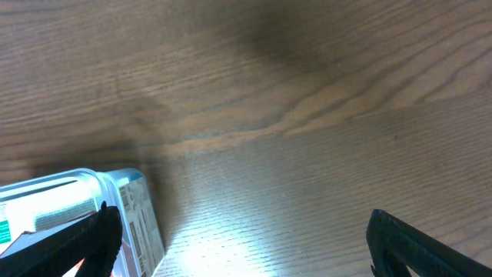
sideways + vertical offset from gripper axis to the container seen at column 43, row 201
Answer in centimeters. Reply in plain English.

To line the gripper up with the container seen at column 43, row 201 in its own frame, it should move 17.8 cm left and 7.1 cm down.

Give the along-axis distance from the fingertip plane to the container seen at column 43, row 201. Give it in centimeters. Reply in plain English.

The forward distance from the fingertips along the gripper's axis to the container seen at column 43, row 201 is 10.2 cm.

